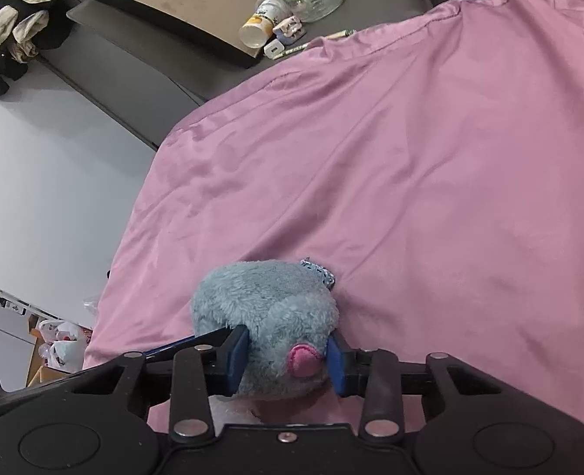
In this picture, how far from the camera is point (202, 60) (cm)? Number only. 58.7
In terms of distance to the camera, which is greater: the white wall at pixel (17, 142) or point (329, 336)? white wall at pixel (17, 142)
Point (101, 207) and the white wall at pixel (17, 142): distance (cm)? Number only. 50.8
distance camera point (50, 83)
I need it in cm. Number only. 104.0
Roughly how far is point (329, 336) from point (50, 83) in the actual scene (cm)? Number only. 160.5
